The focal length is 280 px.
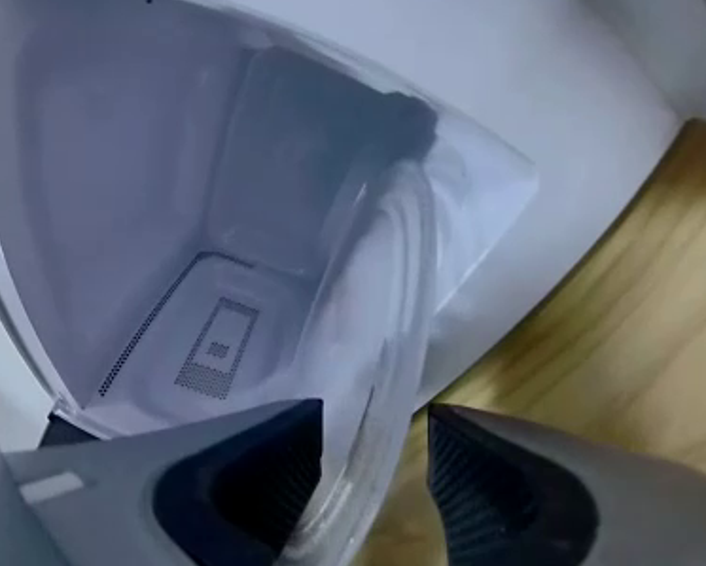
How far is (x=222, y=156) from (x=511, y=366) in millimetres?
334

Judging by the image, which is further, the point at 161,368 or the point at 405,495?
the point at 161,368

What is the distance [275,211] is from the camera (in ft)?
1.122

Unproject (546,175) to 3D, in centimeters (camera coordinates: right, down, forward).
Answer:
(4.5, -2.5, 5.6)

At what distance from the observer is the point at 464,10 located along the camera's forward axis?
38mm

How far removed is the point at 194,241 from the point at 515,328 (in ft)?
1.216

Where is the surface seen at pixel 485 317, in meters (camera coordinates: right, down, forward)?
(0.042, 0.011, 0.085)

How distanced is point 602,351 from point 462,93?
0.084 metres

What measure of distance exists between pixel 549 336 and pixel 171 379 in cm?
31.3

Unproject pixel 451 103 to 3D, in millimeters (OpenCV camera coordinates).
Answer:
(20, -37, 50)

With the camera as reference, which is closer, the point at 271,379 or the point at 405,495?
the point at 405,495

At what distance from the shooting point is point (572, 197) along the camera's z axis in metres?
0.059

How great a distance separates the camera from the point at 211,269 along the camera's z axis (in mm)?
364

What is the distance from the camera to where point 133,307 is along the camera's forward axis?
0.253 meters

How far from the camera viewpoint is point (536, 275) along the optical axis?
7.4cm

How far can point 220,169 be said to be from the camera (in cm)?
30.3

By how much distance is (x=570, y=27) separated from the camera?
1.41 inches

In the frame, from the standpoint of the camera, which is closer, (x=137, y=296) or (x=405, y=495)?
(x=405, y=495)

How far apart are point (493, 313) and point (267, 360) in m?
0.285

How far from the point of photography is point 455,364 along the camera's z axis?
0.328 feet

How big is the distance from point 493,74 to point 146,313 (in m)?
0.339

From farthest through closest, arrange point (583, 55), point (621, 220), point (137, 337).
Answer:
point (137, 337) > point (621, 220) > point (583, 55)

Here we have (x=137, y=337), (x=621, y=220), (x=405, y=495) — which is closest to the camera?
(x=621, y=220)
